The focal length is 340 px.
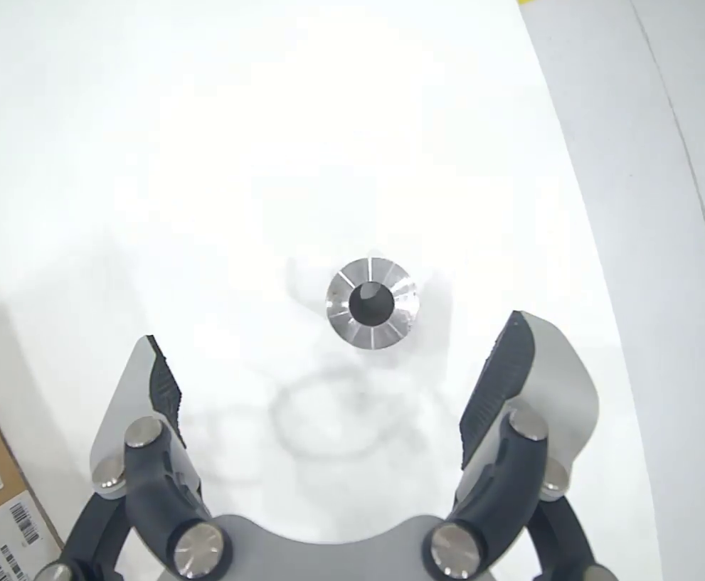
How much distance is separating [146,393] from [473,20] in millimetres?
211

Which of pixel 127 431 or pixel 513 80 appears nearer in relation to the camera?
pixel 127 431

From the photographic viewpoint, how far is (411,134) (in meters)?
0.18

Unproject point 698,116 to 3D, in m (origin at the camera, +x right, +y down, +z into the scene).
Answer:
(0.747, -0.374, 0.700)

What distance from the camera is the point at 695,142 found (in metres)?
0.71

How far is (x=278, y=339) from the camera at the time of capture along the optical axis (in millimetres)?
201

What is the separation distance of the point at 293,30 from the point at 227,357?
7.36 inches

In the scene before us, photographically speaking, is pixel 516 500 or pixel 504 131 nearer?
pixel 516 500

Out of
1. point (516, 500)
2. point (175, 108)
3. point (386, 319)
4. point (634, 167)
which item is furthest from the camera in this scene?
point (634, 167)

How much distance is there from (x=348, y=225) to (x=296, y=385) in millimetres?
98

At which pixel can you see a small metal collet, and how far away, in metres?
[370,302], 0.138 metres

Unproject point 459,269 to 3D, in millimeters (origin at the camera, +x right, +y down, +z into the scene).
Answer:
(55, -9, 181)

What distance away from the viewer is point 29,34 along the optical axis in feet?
0.66

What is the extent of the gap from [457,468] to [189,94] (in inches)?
10.29

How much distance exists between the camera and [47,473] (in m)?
0.24

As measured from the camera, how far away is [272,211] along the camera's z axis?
19.2 centimetres

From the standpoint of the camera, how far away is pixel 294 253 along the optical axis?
0.634 ft

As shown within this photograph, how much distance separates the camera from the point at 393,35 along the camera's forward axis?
172 millimetres
